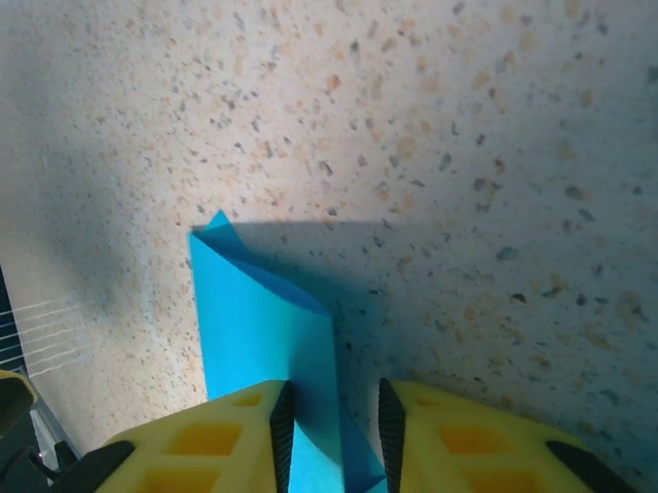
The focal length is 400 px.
Input: Could you tell me how far apart the point at (x=243, y=408) and the point at (x=285, y=76) really are? Give it in meters. Roughly is fine. Leave out the unit.
Output: 0.08
Input: Straight-line distance, the point at (x=58, y=194) to the point at (x=170, y=268)? Give it in meters. Roughly is fine. Leave out the unit.
Output: 0.16
Input: camera to the point at (x=170, y=268) distance pls
Give it in meters. Roughly is fine. Leave out the unit.
Output: 0.17
Input: If you measured straight from the point at (x=316, y=72) to the point at (x=89, y=391) with a ruler, what would you get? Give it in meters. Roughly is fine. Leave out the unit.
Output: 0.34
Input: What's the front-to-back distance from the point at (x=326, y=287) to the point at (x=58, y=194), relative to the camera? Give it in meters. Roughly is fine. Leave out the unit.
Output: 0.16
Input: Could you estimate how far the point at (x=243, y=408) is from the camera? Give it in meters. Roughly is fine. Leave out the unit.
Output: 0.08
Input: Checking: how far is the point at (x=285, y=76) from my camera right now? Give it in meters. Roughly is fine. Leave out the unit.
Output: 0.10
